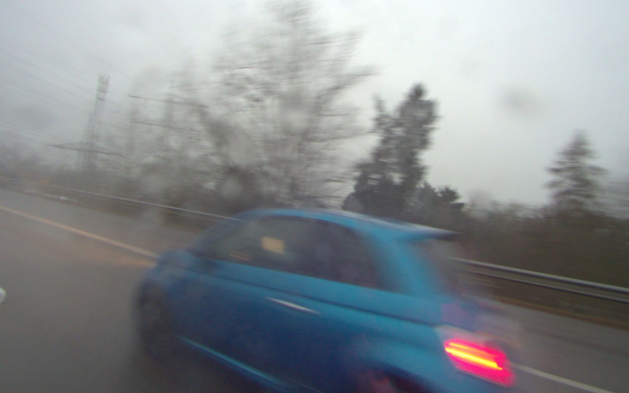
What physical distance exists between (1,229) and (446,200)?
243 ft

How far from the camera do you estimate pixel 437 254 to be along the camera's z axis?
6.44ft

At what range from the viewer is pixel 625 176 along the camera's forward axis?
34.7 feet

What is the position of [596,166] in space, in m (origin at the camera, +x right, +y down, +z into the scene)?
(29.65, -3.05, 34.68)

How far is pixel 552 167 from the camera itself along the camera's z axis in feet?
122

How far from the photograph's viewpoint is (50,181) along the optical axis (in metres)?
22.0

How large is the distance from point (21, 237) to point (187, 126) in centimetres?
2064

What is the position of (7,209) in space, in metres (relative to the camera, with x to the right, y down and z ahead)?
(-11.32, 0.46, 12.54)

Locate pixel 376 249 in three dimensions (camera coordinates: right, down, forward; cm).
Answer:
(38, 31, 201)

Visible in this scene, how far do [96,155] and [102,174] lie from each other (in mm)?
2607

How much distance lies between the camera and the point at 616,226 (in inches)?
369

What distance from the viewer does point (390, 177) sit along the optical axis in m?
43.3

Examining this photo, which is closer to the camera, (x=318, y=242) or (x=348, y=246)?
(x=348, y=246)

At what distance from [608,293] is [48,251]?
11315 mm

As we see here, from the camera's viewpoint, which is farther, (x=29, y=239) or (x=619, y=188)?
(x=619, y=188)

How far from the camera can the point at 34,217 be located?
11.2 m

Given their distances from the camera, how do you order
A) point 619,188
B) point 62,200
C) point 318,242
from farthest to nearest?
point 62,200
point 619,188
point 318,242

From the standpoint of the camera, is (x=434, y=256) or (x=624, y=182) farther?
(x=624, y=182)

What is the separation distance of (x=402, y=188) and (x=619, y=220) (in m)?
26.2

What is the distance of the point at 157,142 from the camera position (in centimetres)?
2907

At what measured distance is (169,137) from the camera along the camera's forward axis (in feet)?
81.9

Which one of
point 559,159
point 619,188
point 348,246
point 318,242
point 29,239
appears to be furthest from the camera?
point 559,159

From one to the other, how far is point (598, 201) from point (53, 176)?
88.8ft
